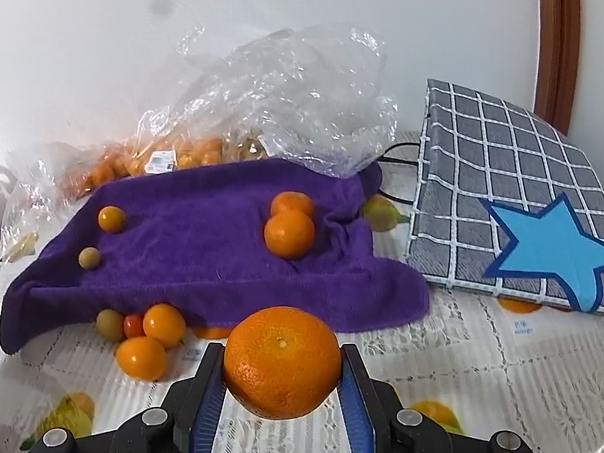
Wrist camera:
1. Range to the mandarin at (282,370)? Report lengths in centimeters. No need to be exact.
~10 cm
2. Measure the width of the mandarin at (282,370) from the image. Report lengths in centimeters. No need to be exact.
~4 cm
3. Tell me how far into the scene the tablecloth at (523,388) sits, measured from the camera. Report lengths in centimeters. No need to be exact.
~17 cm
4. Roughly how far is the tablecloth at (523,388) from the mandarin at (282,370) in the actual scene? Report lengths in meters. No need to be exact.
~0.18 m
